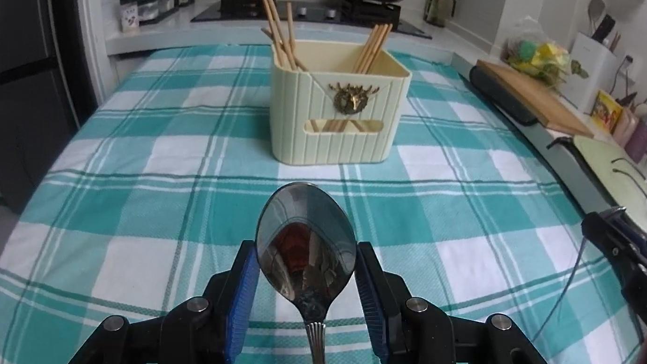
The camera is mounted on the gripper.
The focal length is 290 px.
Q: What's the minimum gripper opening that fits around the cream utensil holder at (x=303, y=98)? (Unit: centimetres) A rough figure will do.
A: Something like 15 cm.
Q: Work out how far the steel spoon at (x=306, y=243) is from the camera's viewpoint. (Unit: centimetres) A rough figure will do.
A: Its depth is about 11 cm.
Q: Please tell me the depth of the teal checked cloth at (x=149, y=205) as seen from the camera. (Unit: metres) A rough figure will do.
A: Its depth is about 0.28 m.
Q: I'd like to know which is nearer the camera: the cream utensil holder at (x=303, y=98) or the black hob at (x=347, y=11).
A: The cream utensil holder, I think.
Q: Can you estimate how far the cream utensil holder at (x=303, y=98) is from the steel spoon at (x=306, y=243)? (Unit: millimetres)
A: roughly 213 mm
